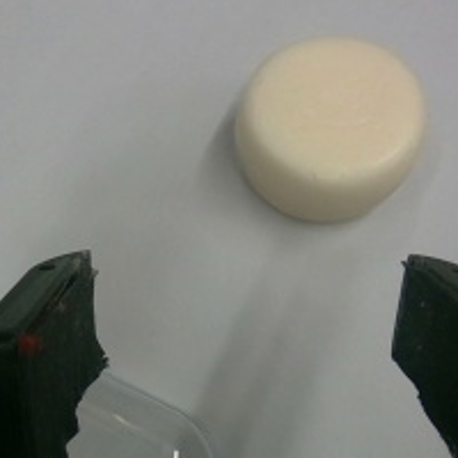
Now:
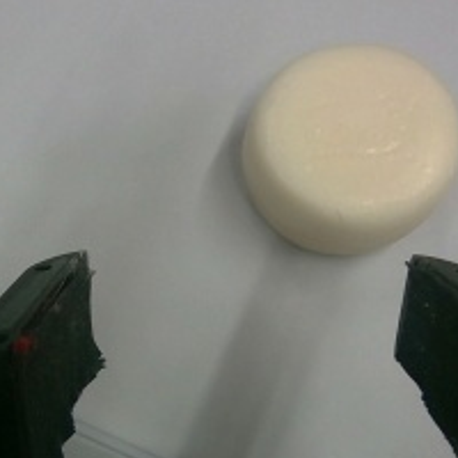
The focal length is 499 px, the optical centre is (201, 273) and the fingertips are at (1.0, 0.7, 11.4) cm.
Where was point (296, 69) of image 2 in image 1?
[282, 55]
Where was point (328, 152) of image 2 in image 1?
[308, 124]
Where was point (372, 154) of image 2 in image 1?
[346, 126]
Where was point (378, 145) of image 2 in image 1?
[352, 119]
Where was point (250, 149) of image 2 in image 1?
[241, 125]
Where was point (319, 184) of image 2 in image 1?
[299, 151]
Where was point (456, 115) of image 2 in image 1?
[420, 95]
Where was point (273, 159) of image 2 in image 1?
[259, 129]
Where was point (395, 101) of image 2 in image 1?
[367, 82]
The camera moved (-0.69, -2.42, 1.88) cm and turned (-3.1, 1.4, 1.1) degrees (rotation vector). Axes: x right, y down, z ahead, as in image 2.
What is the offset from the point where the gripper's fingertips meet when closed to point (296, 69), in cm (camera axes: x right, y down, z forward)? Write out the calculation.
Match in image 1: (282, 55)
Lens distortion: small
Without the rotation = (282, 55) rotated by (3.1, -1.4, -1.1) degrees = (267, 21)
Shift in y = 21 - 69 = -48 px
Pixels from centre = 21 - 273 = -252 px
Depth = (focal length · move down - pixels from centre · move ahead) / shift = (499 · (-2.42) - (-252) · 1.88) / (-48) = (-1207.58 - (-473.76)) / (-48) = -733.82 / (-48) = 15.3 cm
Right of the camera = (x - centre x) · depth / focal length = (296 - 201) · 15.3 / 499 = 2.9 cm
Down from the camera = (y - centre y) · depth / focal length = (69 - 273) · 15.3 / 499 = -6.3 cm
Offset = (right, down, depth) - fingertips = (2.9, -6.3, 15.3) - (1.0, 0.7, 11.4) = (1.9, -7.0, 3.9) cm
If I closed now, would that point be between the fingertips? no
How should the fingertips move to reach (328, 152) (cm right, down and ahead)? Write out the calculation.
Match in image 1: (308, 124)
Lens distortion: small
Without the rotation = (308, 124) rotated by (3.1, -1.4, -1.1) degrees = (294, 93)
Shift in y = 93 - 152 = -59 px
Pixels from centre = 93 - 273 = -180 px
Depth = (focal length · move down - pixels from centre · move ahead) / shift = (499 · (-2.42) - (-180) · 1.88) / (-59) = (-1207.58 - (-338.4)) / (-59) = -869.18 / (-59) = 14.7 cm
Right of the camera = (x - centre x) · depth / focal length = (328 - 201) · 14.7 / 499 = 3.7 cm
Down from the camera = (y - centre y) · depth / focal length = (152 - 273) · 14.7 / 499 = -3.6 cm
Offset = (right, down, depth) - fingertips = (3.7, -3.6, 14.7) - (1.0, 0.7, 11.4) = (2.7, -4.3, 3.3) cm
If I closed now, would that point be between the fingertips? no
